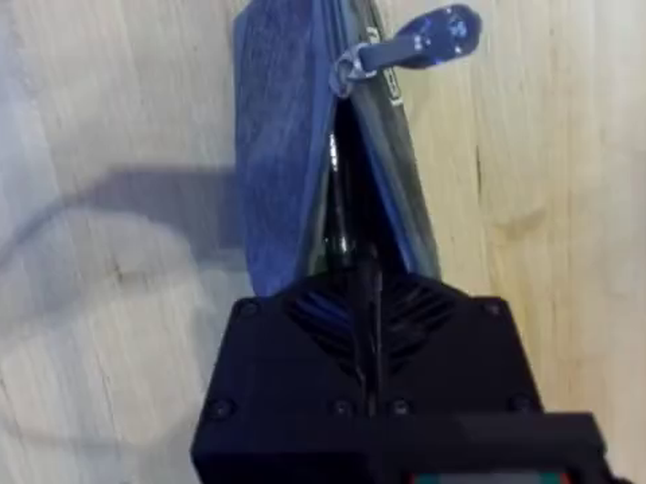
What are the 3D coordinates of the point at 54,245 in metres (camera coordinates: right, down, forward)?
(-0.131, 0.002, 0.254)

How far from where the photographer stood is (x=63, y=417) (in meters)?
0.270

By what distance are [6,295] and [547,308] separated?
315 millimetres

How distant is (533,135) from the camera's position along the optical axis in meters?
0.300

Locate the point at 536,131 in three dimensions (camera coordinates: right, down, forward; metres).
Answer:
(0.135, -0.071, 0.301)

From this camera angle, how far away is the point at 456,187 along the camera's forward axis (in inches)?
11.62

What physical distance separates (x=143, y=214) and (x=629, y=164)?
30.9 centimetres

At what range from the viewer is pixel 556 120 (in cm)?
30.2

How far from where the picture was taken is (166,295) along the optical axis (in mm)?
270

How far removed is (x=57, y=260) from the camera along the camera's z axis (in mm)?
256

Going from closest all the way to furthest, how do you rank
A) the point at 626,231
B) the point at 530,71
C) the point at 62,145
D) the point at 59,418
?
the point at 62,145
the point at 59,418
the point at 530,71
the point at 626,231

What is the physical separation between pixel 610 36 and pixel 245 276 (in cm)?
27.5

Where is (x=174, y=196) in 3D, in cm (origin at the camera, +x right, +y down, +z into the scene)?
(-7.6, -2.3, 26.2)

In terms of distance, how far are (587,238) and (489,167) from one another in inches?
3.65

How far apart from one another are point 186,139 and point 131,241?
0.195 ft

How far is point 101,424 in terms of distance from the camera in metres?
0.274

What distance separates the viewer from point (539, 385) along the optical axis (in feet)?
1.094

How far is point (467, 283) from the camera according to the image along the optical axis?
30.8 centimetres

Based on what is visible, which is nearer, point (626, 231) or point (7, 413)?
point (7, 413)

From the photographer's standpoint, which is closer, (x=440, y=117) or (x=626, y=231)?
(x=440, y=117)

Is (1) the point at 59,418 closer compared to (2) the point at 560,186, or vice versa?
(1) the point at 59,418

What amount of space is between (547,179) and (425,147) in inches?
3.49

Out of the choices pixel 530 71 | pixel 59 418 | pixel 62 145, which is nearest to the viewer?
pixel 62 145
